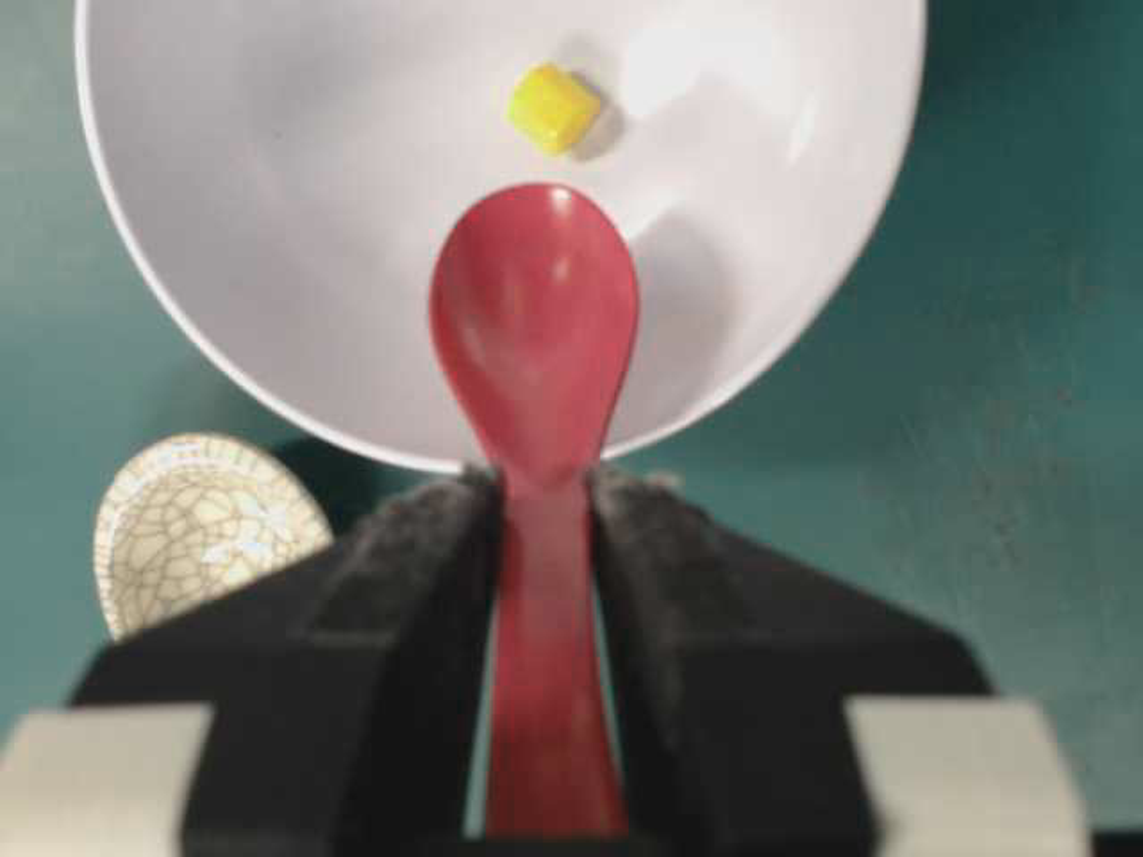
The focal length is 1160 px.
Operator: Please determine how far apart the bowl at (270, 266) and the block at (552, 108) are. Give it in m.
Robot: 0.07
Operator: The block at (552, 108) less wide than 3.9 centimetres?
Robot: Yes.
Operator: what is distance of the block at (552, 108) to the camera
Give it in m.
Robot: 0.24
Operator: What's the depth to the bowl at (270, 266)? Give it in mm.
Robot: 241
